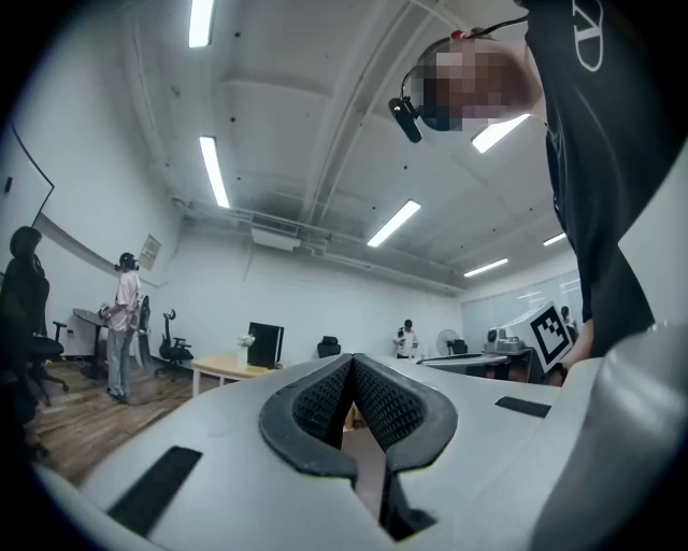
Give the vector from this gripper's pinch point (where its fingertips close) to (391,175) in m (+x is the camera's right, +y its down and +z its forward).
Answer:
(0.717, -1.731, 2.391)

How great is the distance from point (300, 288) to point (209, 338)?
216.1cm

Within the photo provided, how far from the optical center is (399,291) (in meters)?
4.489

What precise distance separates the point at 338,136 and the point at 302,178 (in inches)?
41.34

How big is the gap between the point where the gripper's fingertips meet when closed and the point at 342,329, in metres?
3.652

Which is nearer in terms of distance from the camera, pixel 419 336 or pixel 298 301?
pixel 298 301

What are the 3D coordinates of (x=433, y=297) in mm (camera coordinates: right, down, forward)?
(2753, 778, 4953)

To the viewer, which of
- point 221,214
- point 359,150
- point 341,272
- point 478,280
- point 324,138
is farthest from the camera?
point 478,280

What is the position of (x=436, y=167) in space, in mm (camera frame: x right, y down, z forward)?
(1438, -1753, 2212)

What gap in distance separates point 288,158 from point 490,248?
18.800 feet

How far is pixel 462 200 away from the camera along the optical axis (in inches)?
108.57

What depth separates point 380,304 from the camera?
162.10 inches

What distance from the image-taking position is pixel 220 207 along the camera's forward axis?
8.730 feet

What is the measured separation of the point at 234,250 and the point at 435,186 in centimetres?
433.3

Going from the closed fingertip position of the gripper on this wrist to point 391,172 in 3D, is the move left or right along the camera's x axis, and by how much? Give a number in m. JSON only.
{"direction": "right", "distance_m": 0.705}

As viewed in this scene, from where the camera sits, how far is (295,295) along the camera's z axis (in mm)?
3419

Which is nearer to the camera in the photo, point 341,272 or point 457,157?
point 457,157

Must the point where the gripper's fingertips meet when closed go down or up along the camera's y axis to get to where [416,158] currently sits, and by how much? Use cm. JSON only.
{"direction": "up", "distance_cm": 185.7}

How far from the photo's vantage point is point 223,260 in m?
3.026

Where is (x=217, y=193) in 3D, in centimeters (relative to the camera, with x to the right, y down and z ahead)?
(-193.3, -118.5, 186.1)

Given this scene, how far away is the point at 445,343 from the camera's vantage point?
406.8 cm

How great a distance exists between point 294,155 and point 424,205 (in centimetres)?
258.9

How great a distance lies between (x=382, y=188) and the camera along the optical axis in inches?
109.51

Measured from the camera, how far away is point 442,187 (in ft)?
8.449

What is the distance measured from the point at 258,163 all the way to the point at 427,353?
5900 mm

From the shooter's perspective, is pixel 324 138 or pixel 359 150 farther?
pixel 359 150

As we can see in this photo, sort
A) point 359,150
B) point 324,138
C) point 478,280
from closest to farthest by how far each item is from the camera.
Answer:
1. point 324,138
2. point 359,150
3. point 478,280
